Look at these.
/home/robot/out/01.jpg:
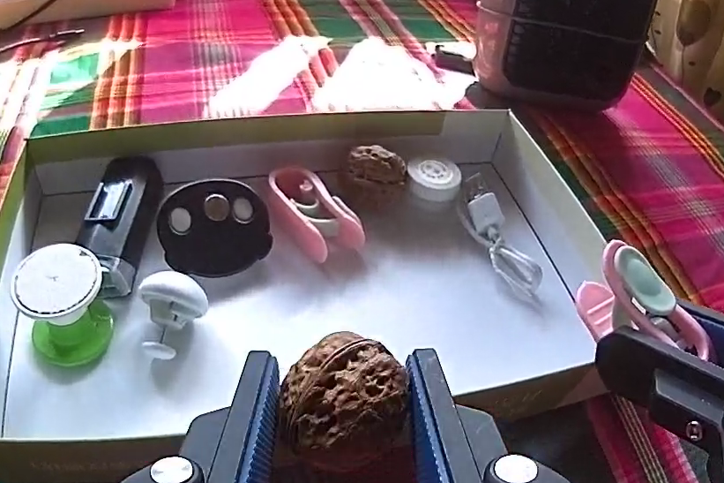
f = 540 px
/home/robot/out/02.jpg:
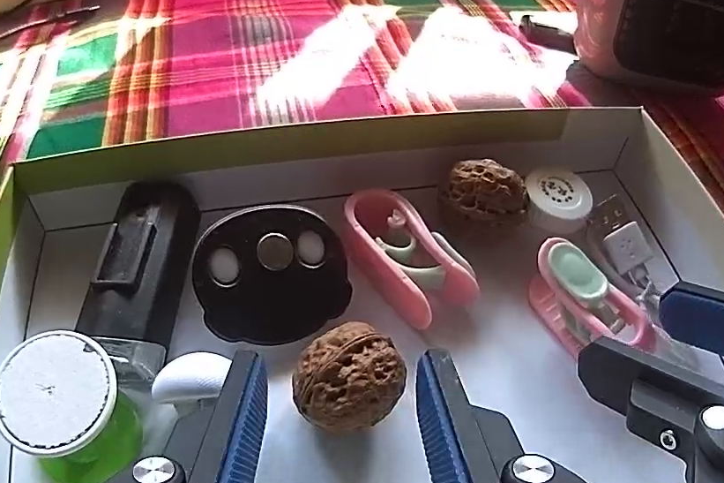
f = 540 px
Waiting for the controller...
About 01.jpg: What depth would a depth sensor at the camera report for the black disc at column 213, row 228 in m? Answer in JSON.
{"answer_m": 0.215}
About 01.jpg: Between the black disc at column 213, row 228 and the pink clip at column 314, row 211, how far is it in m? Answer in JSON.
{"answer_m": 0.045}
